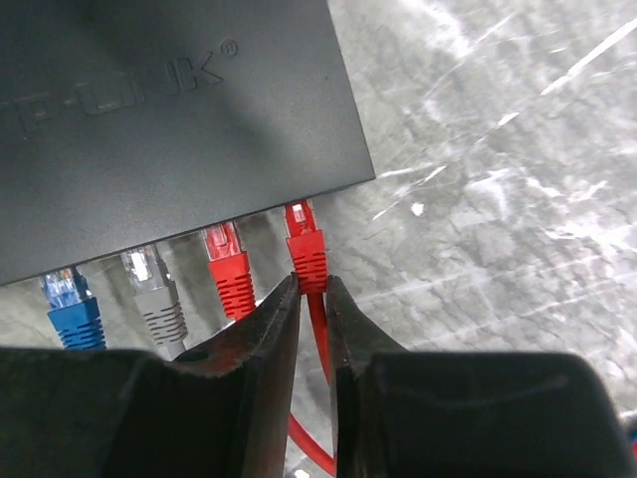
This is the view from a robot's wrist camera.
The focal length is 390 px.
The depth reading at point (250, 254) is 17.1 cm.
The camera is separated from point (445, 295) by 18.6 cm.
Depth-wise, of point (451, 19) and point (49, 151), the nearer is point (49, 151).
